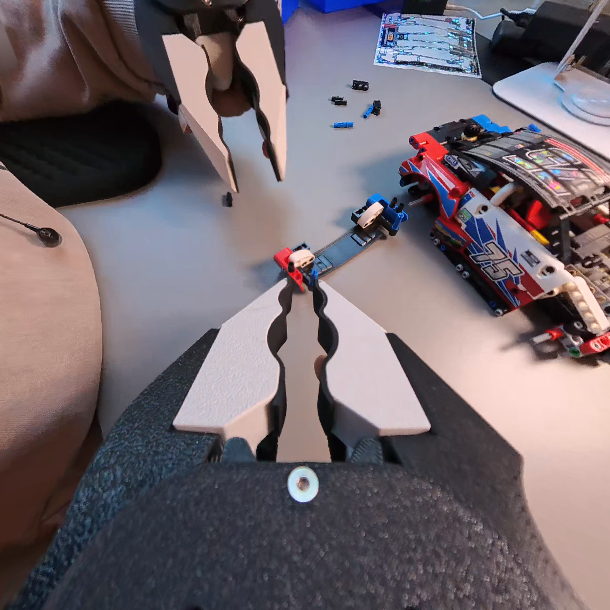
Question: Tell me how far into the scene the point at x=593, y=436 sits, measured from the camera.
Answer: about 173 mm

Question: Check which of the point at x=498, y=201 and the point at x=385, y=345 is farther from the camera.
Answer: the point at x=498, y=201

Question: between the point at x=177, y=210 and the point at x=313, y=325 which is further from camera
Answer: the point at x=177, y=210

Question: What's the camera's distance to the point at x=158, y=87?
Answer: about 268 mm

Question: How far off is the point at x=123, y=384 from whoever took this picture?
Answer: about 182 mm

